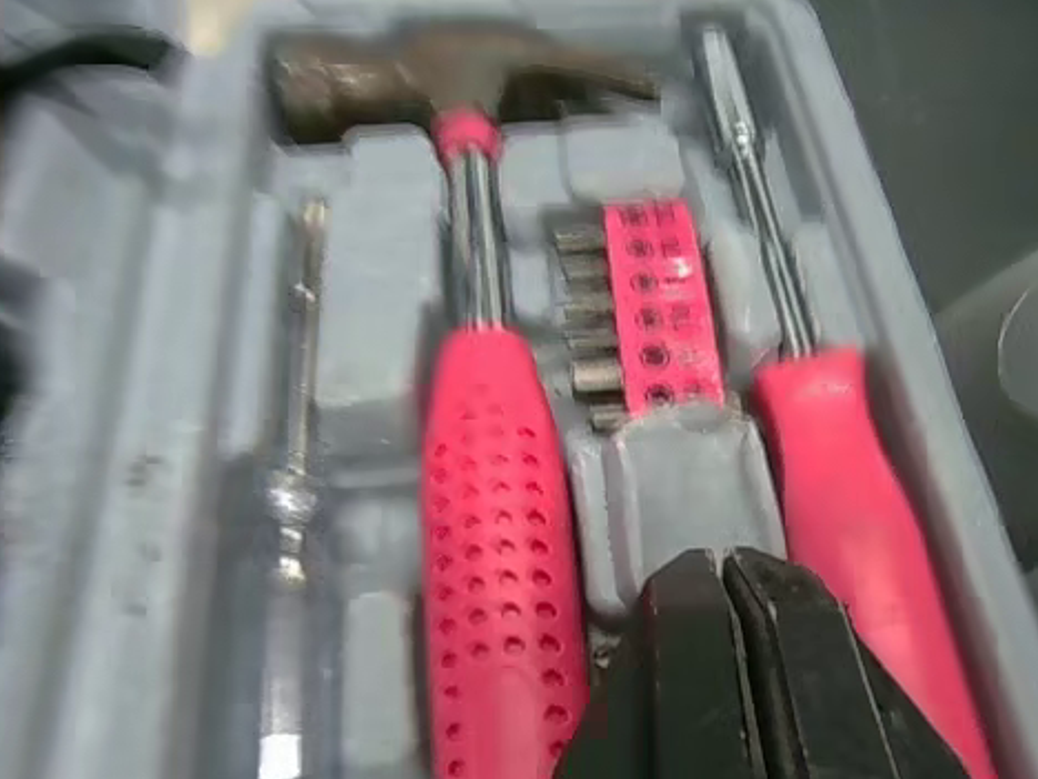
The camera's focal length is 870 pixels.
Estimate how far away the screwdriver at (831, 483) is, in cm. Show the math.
True span: about 1.7 cm
Edges: (781, 501), (890, 463)
Span in pixels = sqrt((890 - 781)^2 + (501 - 463)^2) = 115 px
Depth = focal length * true span / span in pixels = 870 * 1.7 / 115 = 12.9 cm
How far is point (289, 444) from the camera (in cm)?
13.7
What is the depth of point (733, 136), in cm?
17.8
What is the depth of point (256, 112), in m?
0.16
